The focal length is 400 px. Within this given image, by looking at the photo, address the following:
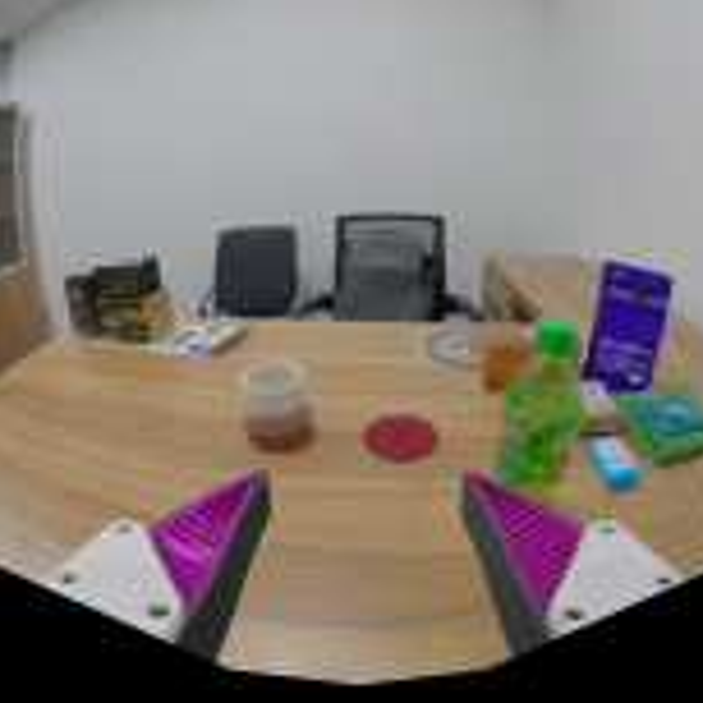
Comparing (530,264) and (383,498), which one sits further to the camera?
(530,264)

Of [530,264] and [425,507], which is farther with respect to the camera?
[530,264]

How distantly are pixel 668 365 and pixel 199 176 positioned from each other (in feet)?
6.512

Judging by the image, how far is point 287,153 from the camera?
1.668 meters

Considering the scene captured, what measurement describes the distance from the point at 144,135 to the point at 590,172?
7.024ft

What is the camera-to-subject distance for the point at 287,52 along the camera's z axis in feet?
4.805

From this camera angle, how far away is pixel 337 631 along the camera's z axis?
247mm

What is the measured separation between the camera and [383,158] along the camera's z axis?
1647 millimetres

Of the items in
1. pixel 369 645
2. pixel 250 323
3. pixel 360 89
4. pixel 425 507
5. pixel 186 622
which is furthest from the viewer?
pixel 360 89

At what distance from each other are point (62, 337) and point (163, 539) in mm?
943

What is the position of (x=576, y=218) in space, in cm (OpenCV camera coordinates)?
(100.0, -57.4, 150.7)

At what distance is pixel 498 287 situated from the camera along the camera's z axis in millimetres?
1320

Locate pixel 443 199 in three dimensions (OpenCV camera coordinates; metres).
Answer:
(0.417, -0.683, 1.697)

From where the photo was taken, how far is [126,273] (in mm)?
677

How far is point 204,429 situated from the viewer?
49.0 centimetres

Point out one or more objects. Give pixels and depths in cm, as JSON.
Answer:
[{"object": "pale cup", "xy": [277, 402], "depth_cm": 42.2}, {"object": "flat red coaster", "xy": [402, 438], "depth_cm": 46.5}, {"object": "purple card", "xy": [631, 314], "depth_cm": 47.7}, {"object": "pale wooden table", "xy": [121, 452], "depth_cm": 43.5}, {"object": "green bottle", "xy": [539, 411], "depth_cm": 27.7}, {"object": "green box", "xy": [677, 447], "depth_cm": 34.2}]

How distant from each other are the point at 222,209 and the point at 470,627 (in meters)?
1.930

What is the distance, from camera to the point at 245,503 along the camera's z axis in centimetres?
12.0
